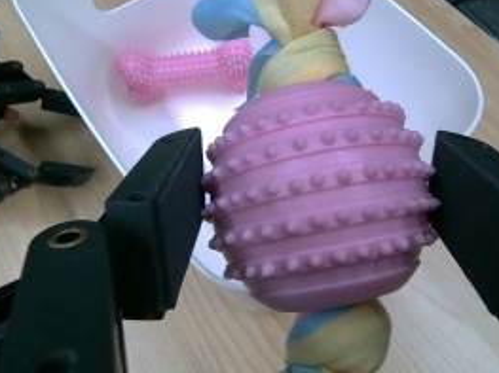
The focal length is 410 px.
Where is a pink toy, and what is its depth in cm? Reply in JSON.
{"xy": [315, 211], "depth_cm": 7.6}
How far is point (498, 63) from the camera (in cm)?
41.8
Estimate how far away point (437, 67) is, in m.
0.24
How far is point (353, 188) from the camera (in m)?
0.08
